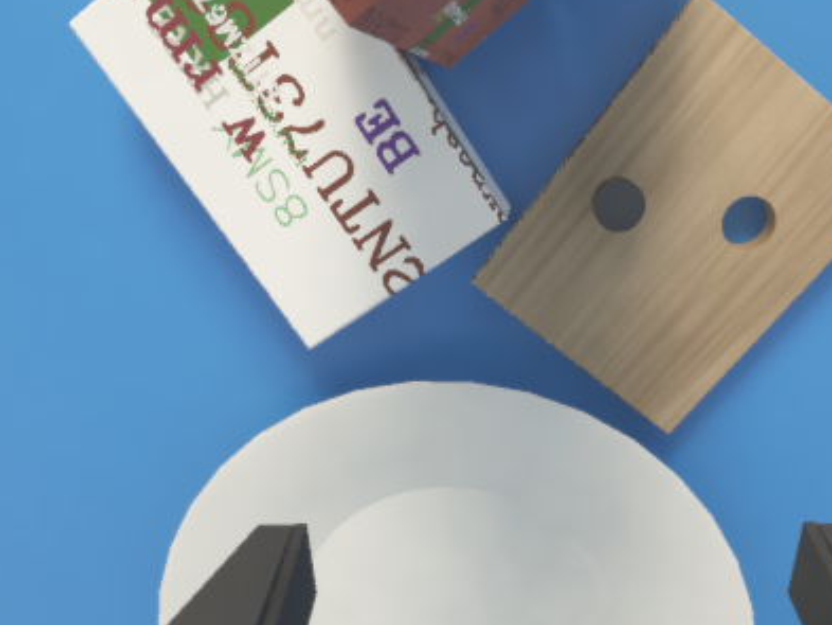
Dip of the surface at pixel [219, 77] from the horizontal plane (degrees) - 0 deg
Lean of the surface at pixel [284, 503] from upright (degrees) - 65 deg
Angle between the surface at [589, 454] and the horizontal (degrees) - 25 deg
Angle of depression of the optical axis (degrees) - 74 deg
